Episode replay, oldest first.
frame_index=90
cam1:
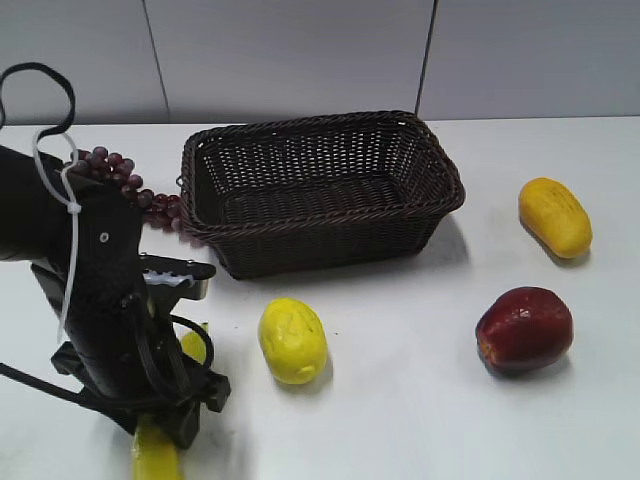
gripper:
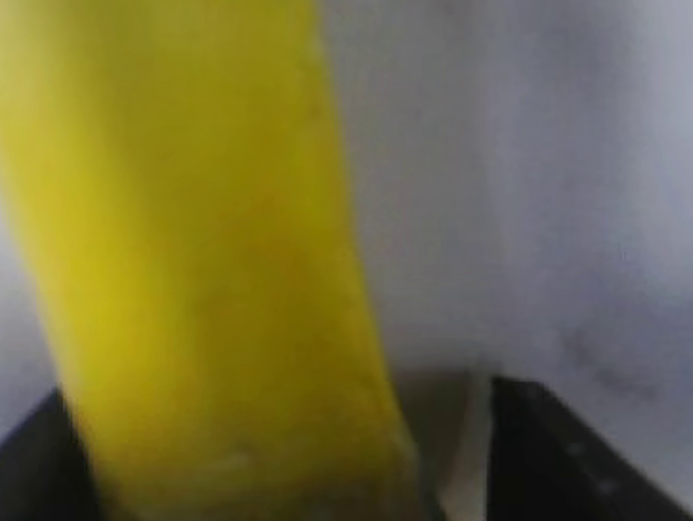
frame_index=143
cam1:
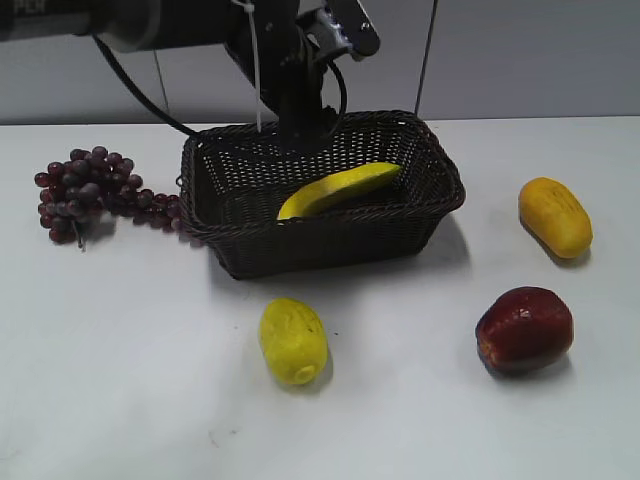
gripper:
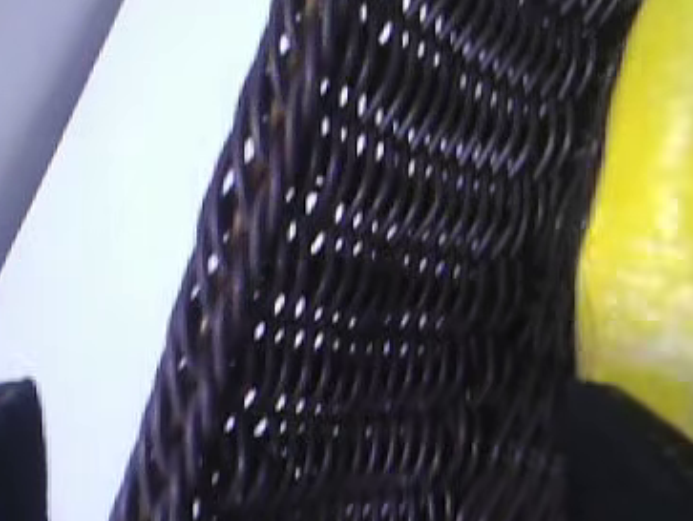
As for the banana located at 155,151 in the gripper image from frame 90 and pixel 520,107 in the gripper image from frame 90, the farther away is pixel 520,107 in the gripper image from frame 90.
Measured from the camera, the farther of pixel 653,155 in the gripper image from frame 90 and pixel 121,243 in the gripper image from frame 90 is pixel 653,155 in the gripper image from frame 90.
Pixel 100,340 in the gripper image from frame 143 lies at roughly 303 mm from the camera.
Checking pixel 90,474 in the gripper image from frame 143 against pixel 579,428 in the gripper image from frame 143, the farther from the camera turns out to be pixel 90,474 in the gripper image from frame 143.
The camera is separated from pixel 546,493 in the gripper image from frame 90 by 111 mm.
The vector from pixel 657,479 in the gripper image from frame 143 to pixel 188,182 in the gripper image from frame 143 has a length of 227 mm.
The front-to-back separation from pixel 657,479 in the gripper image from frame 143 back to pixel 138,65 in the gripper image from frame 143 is 227 mm.
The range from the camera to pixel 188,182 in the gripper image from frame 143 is 303 mm.
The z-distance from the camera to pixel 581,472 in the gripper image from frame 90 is 102 mm.
